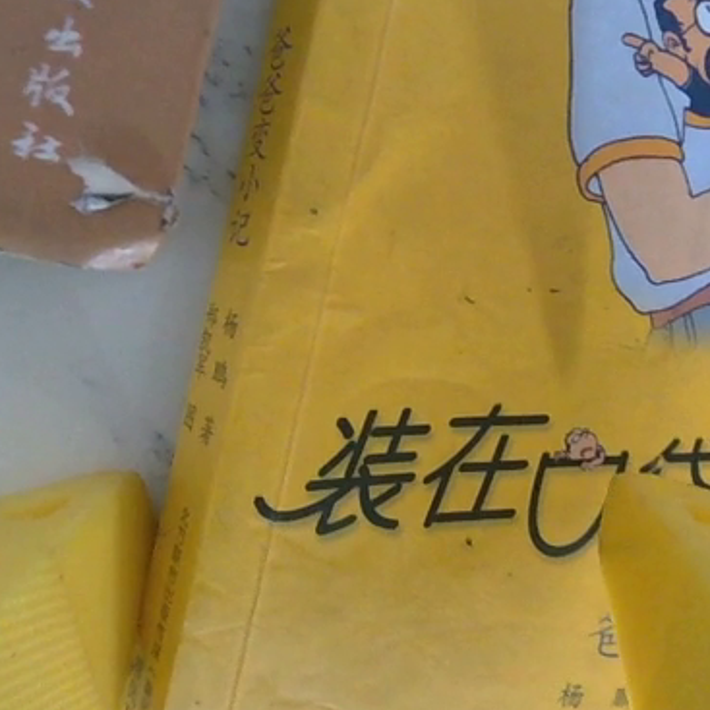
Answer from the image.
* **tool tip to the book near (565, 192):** 5 cm
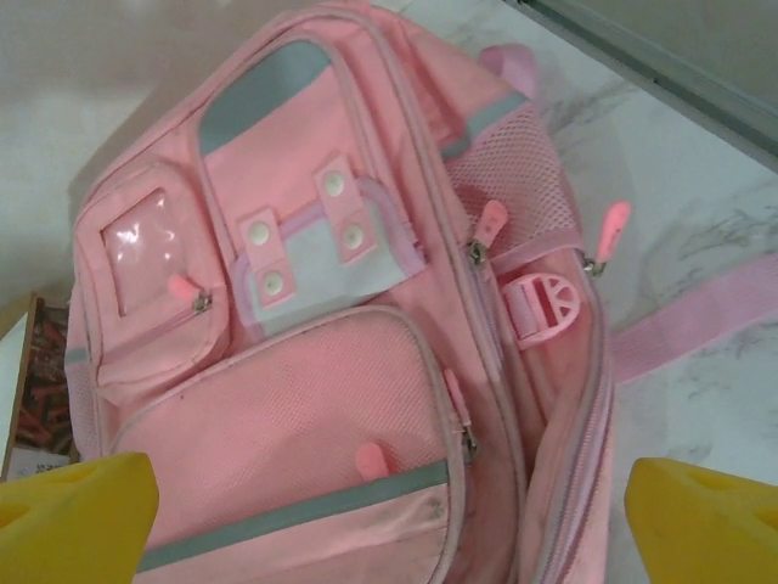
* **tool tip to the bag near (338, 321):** 16 cm
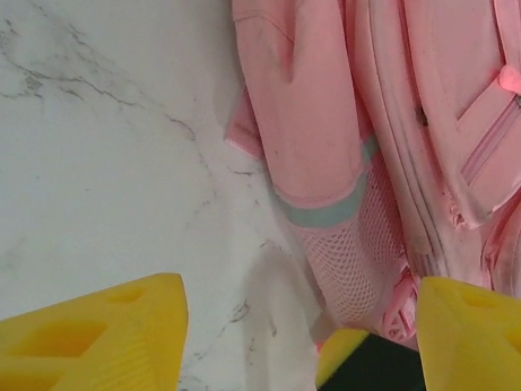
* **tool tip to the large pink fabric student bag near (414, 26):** 14 cm
